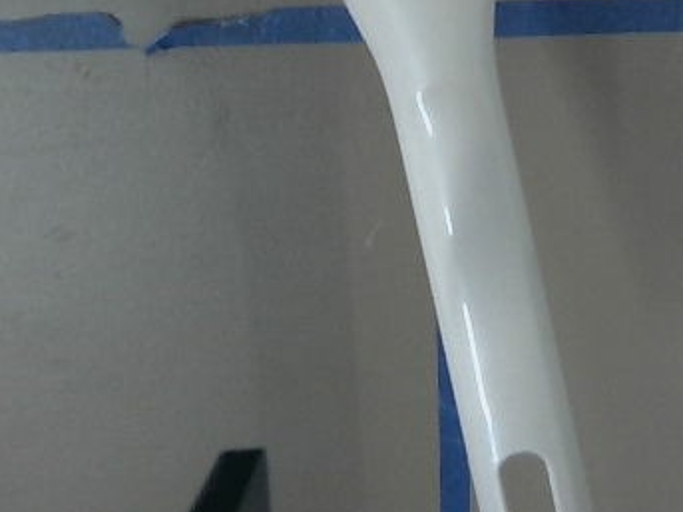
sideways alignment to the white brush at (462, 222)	left: 0.009 m
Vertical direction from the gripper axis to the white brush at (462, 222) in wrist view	up
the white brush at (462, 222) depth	0.187 m
